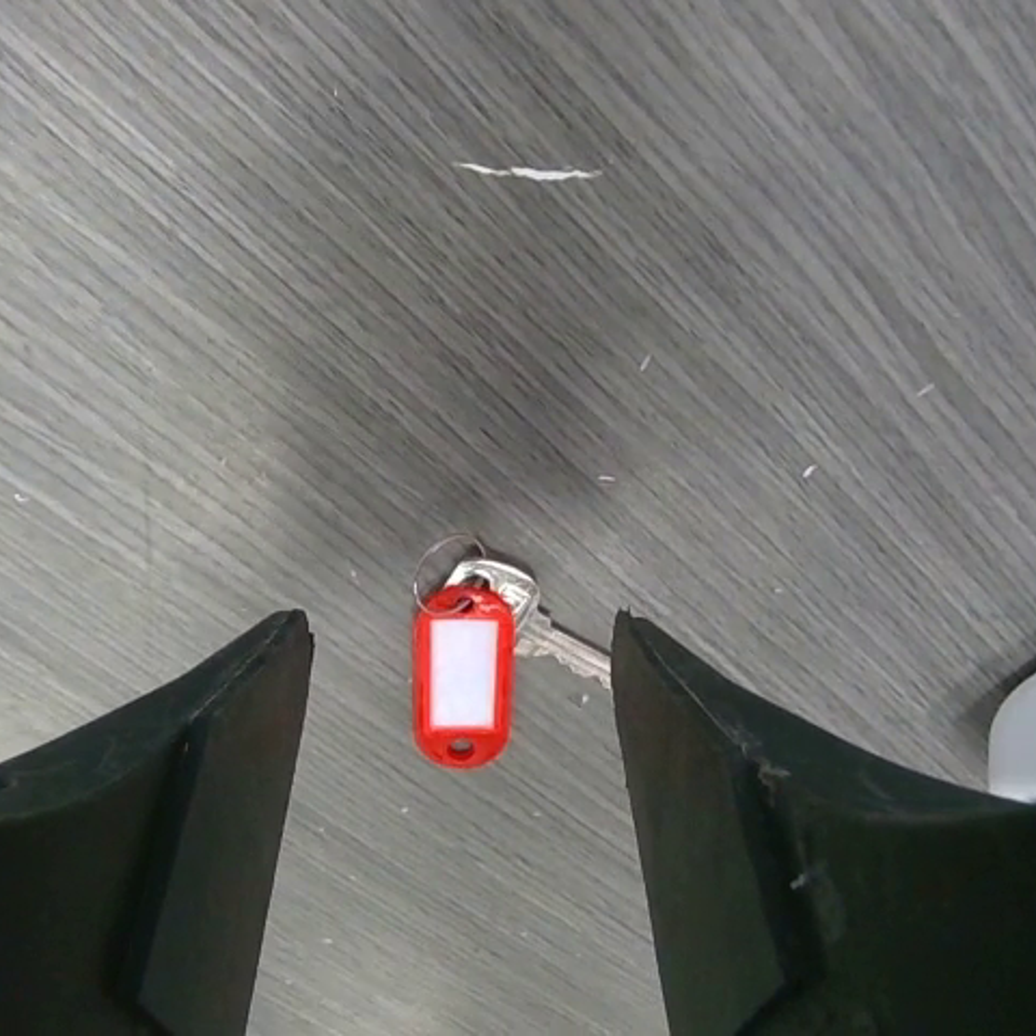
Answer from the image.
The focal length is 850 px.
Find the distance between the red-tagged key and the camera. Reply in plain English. About 0.184 m.
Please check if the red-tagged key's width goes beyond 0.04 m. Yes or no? no
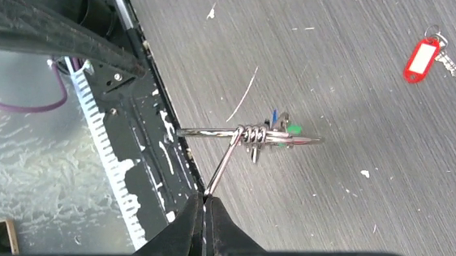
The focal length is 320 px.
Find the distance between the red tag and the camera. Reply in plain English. About 0.343 m.
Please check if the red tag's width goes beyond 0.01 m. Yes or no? yes
